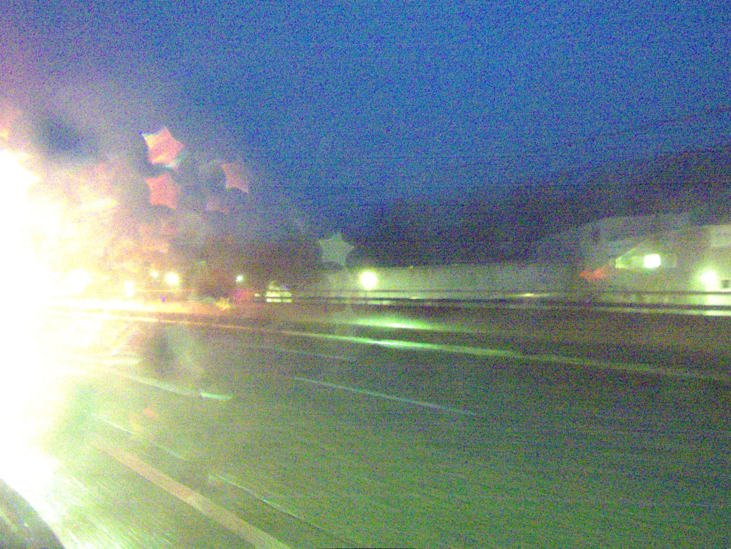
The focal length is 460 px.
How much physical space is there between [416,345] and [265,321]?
5321 millimetres

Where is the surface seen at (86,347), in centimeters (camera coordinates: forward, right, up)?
(1116, -675, -171)

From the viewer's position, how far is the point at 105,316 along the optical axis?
803 inches

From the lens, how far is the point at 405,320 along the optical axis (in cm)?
989

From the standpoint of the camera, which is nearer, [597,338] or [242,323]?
[597,338]

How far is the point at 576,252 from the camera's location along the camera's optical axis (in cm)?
4257

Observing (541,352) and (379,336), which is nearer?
(541,352)

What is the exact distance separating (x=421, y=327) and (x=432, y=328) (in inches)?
9.2

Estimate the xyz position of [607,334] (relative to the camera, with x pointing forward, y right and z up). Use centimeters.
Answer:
(725, 388, -93)

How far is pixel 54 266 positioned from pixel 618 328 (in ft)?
161

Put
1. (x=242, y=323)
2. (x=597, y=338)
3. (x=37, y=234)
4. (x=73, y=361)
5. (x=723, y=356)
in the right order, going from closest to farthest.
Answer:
(x=723, y=356) → (x=597, y=338) → (x=73, y=361) → (x=242, y=323) → (x=37, y=234)

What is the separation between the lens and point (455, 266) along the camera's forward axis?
238 ft

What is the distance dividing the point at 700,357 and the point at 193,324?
45.4 feet

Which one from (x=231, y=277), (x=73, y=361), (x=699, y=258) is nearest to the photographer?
(x=73, y=361)

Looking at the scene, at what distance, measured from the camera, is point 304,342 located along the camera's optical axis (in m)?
11.0

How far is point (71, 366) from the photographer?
855cm

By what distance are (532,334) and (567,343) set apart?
59 cm

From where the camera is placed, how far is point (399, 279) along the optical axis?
244 feet

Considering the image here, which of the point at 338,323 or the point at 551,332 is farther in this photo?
the point at 338,323

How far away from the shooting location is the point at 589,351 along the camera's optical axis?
24.1 ft

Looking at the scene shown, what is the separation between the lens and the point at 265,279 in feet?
191

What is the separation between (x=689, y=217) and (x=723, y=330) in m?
61.5

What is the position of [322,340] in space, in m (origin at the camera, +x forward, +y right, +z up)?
(11.14, -1.04, -1.56)
